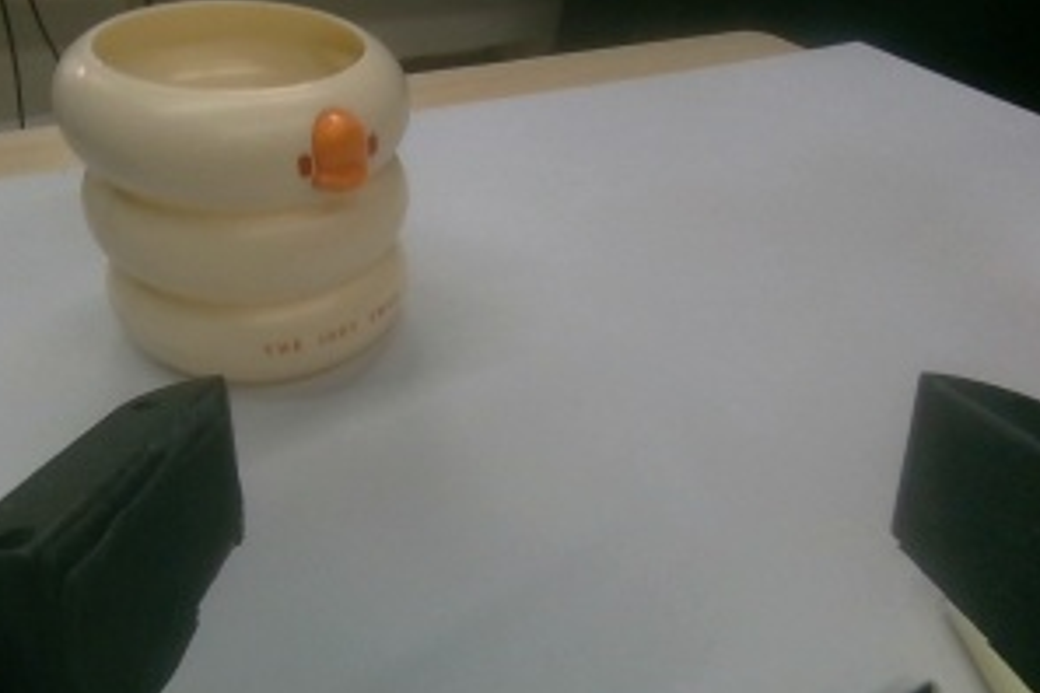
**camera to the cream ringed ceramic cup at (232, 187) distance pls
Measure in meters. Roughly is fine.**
Maybe 0.20 meters.

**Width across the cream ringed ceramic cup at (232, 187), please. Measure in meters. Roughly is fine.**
I'd put it at 0.10 meters.

